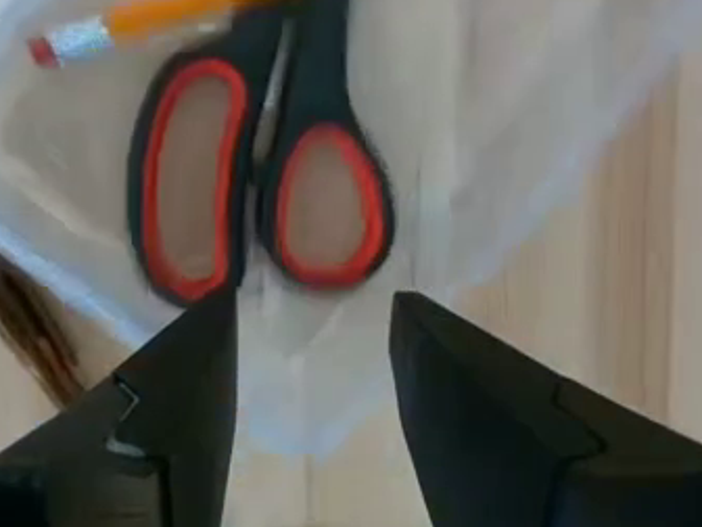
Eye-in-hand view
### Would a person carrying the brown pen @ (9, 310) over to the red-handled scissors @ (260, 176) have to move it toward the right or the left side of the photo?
right

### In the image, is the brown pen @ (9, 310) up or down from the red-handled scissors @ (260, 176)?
down

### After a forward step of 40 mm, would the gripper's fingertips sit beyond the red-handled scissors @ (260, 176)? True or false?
false

